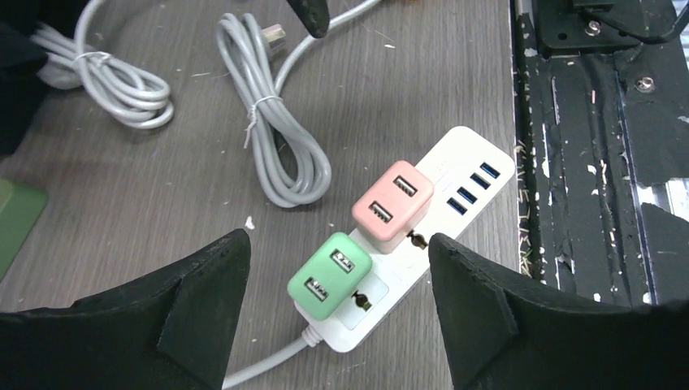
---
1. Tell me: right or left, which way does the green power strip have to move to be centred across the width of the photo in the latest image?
right
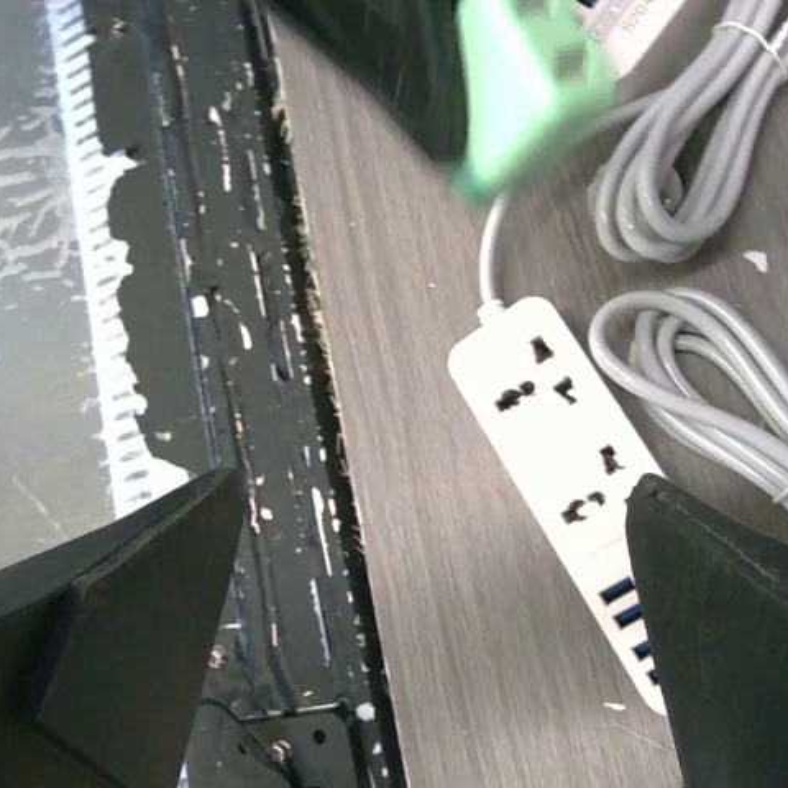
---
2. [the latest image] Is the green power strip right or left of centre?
right
